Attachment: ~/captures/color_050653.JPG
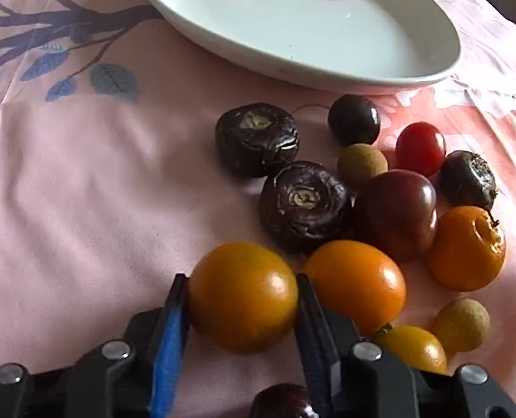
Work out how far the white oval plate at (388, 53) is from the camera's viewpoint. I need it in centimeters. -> 24.3 centimetres
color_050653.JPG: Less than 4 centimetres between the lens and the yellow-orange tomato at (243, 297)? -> No
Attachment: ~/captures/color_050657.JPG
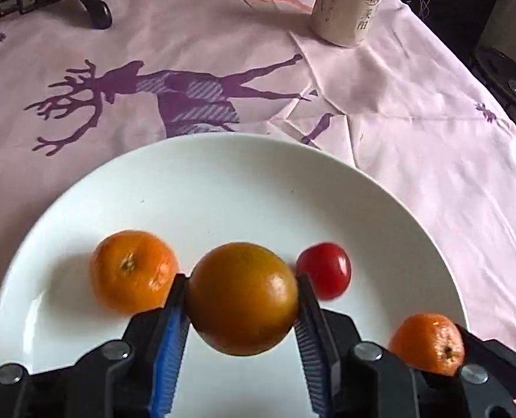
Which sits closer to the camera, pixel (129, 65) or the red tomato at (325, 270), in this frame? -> The red tomato at (325, 270)
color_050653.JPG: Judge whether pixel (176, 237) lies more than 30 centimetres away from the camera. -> No
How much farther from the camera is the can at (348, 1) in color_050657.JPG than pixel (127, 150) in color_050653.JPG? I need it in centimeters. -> 13.9 centimetres
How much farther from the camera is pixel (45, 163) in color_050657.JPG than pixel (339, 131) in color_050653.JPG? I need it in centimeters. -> 3.8 centimetres
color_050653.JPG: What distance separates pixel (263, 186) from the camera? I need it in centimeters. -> 15.3 centimetres
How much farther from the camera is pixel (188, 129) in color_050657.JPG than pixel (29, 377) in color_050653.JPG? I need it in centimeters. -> 18.3 centimetres
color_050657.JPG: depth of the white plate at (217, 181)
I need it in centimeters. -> 21.6 centimetres
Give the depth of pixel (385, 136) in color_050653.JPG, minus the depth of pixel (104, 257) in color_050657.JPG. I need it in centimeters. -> 4.3 centimetres
